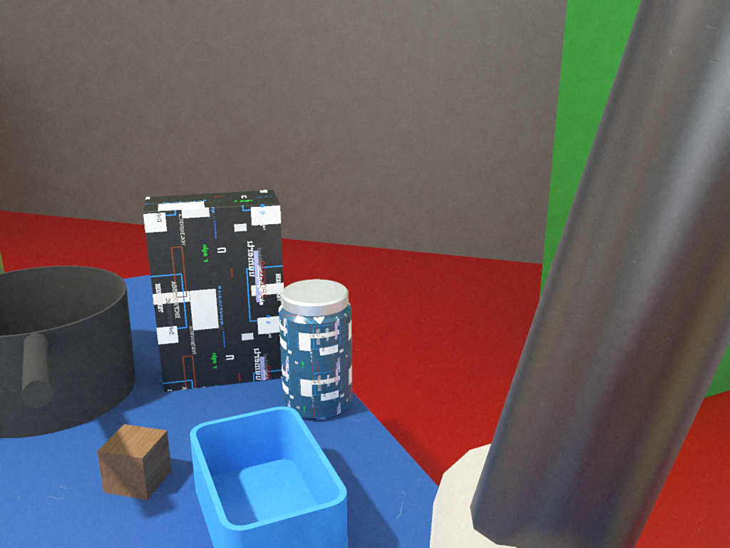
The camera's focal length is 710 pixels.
Query: What would you say the width of the block at pixel column 135, row 462 is?
Options: 14.3 centimeters | 1.5 centimeters | 3.2 centimeters | 6.7 centimeters
Result: 6.7 centimeters
Query: How wide is the jar from the gripper's point of view?
Options: 27.9 centimeters | 17.8 centimeters | 7.2 centimeters | 11.4 centimeters
Result: 7.2 centimeters
Query: Given the box at pixel column 216, row 287 and the block at pixel column 135, row 462, return the one closer to the camera.
Options: the box | the block
Result: the block
